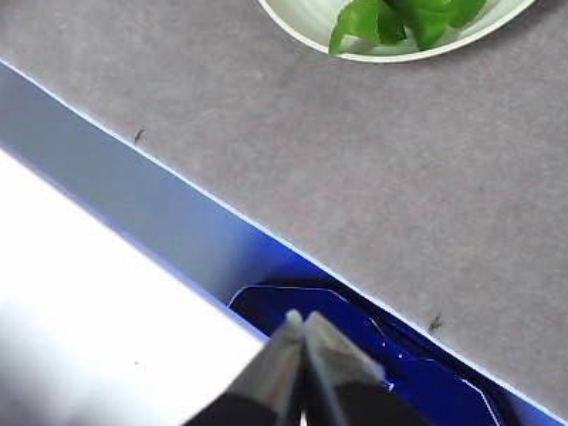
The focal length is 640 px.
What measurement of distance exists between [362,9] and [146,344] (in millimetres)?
226

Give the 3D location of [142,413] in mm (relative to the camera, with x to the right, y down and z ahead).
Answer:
(-82, 116, 375)

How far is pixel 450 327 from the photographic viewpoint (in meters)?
0.322

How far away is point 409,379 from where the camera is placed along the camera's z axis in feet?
3.192

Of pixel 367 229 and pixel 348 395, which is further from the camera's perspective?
pixel 367 229

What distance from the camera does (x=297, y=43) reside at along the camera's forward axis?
1.264ft

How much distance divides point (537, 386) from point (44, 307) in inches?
11.67

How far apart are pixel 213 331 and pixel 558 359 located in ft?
0.602

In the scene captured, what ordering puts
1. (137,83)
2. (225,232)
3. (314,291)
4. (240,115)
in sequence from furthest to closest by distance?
(225,232), (314,291), (137,83), (240,115)

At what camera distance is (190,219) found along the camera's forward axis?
49.70 inches

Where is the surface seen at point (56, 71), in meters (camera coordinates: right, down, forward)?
(-0.156, -0.097, 0.445)

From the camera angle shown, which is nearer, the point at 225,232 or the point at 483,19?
the point at 483,19

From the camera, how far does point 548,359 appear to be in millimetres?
303

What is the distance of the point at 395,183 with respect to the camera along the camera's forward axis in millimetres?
347

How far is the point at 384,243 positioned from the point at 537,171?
0.283ft

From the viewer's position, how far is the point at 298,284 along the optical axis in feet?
3.659

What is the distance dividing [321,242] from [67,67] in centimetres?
22.2

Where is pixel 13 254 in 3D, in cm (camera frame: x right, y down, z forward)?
(-17.9, 2.8, 43.4)

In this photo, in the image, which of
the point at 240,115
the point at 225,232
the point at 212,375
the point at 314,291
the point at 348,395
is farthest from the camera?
the point at 225,232

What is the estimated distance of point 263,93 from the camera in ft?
1.268

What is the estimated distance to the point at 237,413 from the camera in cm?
9.1

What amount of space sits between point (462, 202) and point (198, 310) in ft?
0.531
